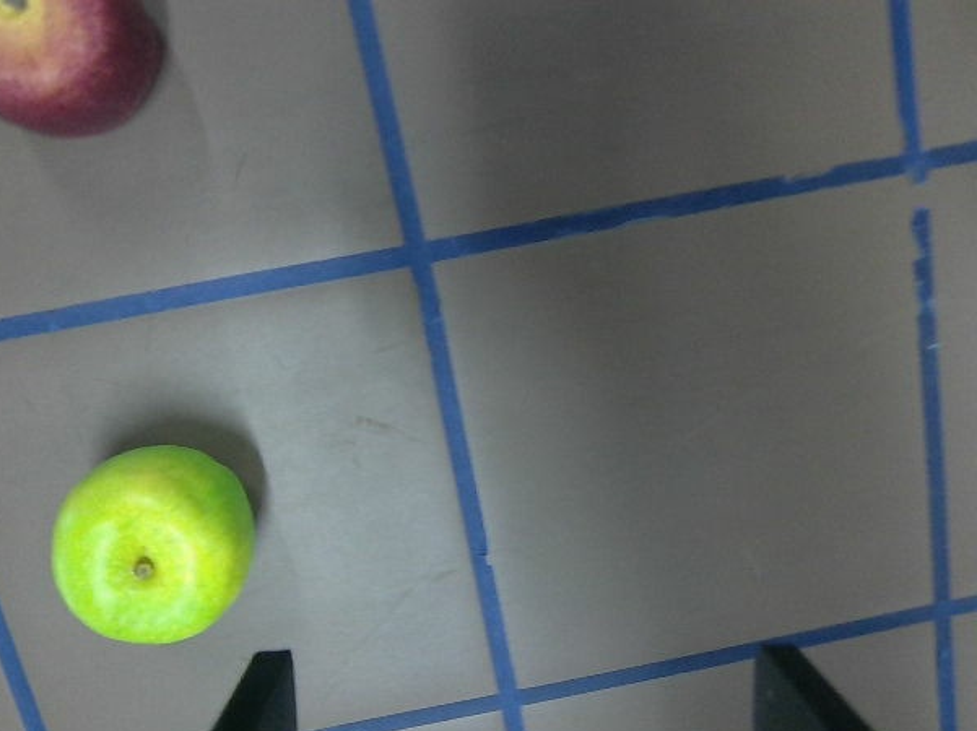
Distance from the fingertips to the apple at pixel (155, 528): 191 millimeters.
